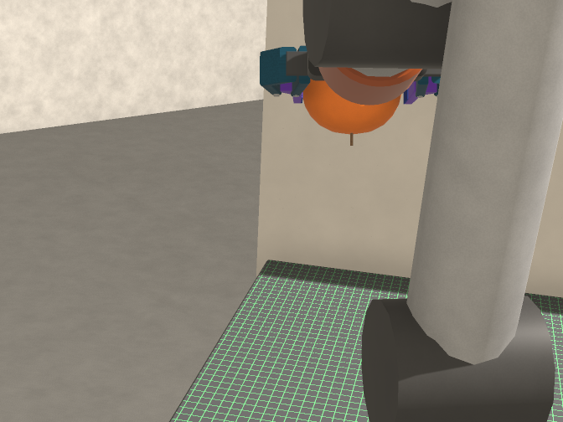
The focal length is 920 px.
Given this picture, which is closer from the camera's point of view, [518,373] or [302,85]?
[518,373]

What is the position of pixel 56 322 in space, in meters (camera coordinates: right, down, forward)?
(-0.515, 0.256, 2.111)

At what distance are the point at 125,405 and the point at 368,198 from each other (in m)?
1.066

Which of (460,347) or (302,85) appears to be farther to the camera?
(302,85)

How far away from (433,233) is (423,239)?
0.033 ft

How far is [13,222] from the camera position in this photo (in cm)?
268.3

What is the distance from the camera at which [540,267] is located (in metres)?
0.874

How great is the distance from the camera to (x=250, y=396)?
2.258 ft

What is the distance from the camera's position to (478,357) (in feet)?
1.571

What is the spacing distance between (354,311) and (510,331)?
354 mm

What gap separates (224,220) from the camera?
109.22 inches

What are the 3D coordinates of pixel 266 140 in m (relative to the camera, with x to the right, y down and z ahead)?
(-0.015, -0.069, 0.891)

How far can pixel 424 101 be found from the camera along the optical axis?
0.846m

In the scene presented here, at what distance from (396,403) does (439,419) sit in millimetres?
27

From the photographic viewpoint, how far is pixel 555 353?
0.773 m

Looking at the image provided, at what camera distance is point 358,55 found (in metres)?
0.471

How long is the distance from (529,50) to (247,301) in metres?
0.484

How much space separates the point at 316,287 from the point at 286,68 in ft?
0.937

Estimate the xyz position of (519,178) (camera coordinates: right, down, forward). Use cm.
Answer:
(11.2, -1.5, 43.3)

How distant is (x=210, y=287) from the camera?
91.55 inches
